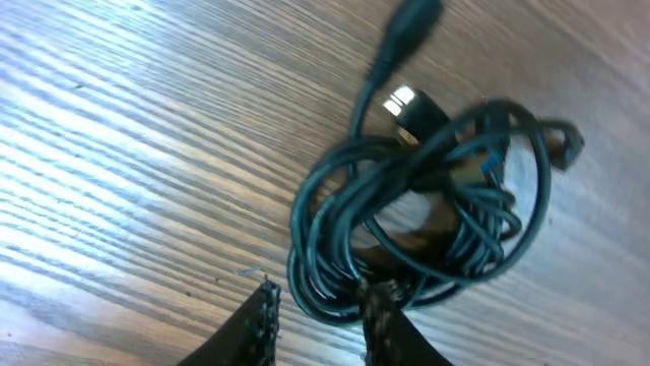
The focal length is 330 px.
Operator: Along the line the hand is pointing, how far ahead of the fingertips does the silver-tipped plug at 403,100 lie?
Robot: Still 9.4 cm.
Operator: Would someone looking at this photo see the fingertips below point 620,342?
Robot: No.
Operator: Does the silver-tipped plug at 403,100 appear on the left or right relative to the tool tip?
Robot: Right, judging by the image.
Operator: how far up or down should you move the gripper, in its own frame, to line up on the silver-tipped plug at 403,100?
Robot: 3.8 cm up relative to the gripper axis.
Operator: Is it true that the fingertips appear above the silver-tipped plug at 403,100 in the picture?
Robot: No.
